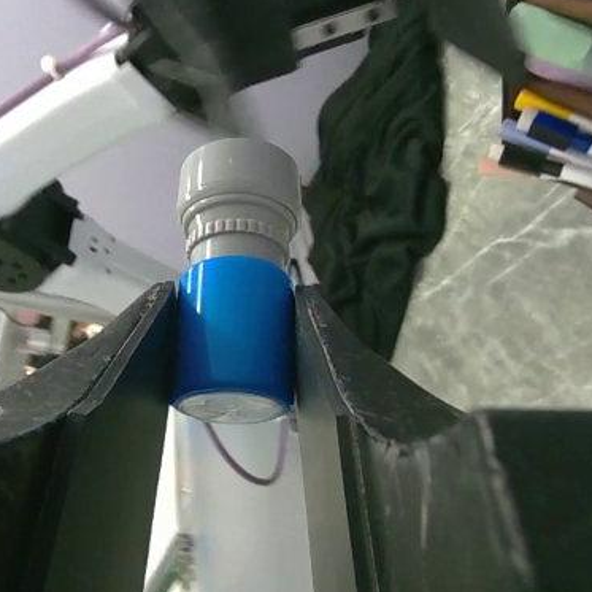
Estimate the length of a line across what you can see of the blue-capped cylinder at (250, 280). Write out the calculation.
Real size ≈ 2.4 cm
Edges: (181, 279), (290, 282)
Size in pixels = √((290 - 181)² + (282 - 279)²) = 109 px
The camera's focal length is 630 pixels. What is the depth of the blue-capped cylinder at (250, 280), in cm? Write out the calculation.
Distance = focal length × real size / size in pixels = 630 × 2.4 / 109 = 13.9 cm
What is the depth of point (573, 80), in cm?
33.0
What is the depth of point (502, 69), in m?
0.212
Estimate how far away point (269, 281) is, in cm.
13.8
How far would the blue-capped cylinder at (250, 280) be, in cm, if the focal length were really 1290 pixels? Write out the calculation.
Distance = focal length × real size / size in pixels = 1290 × 2.4 / 109 = 28.4 cm
